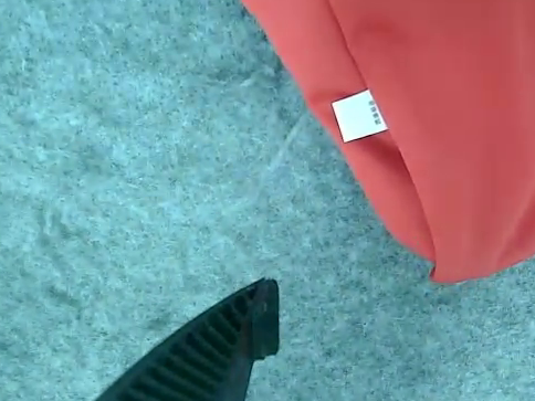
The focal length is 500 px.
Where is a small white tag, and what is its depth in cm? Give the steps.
Position in the image: (359, 117)
Opposite edges: (352, 96), (366, 136)
Size in the image = sqrt((366 - 352)**2 + (136 - 96)**2) = 42 px
True size ~ 1.4 cm
Depth = focal length * true size / size in the image = 500 * 1.4 / 42 = 16.7 cm
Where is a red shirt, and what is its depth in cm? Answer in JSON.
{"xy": [506, 62], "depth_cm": 16.5}
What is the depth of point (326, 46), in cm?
16.4
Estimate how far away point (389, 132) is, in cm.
17.0
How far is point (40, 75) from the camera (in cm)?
19.2
